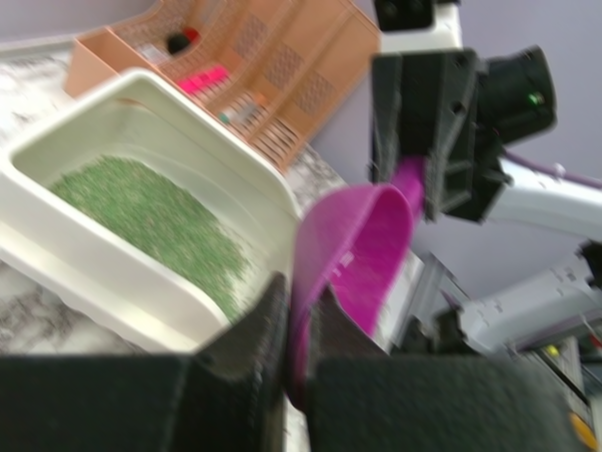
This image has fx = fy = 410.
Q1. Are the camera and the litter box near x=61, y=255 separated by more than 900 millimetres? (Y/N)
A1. N

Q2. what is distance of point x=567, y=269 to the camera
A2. 500 millimetres

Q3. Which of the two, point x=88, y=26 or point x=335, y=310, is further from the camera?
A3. point x=88, y=26

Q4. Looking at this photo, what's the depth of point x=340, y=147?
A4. 902 millimetres

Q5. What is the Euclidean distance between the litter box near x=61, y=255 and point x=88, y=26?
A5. 483 millimetres

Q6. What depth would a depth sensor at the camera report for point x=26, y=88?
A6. 571 millimetres

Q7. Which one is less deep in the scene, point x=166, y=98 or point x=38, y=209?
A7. point x=38, y=209

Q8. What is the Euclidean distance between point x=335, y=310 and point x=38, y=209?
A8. 350 millimetres

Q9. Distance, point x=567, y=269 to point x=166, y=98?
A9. 558 millimetres

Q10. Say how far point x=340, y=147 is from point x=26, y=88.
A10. 567 millimetres

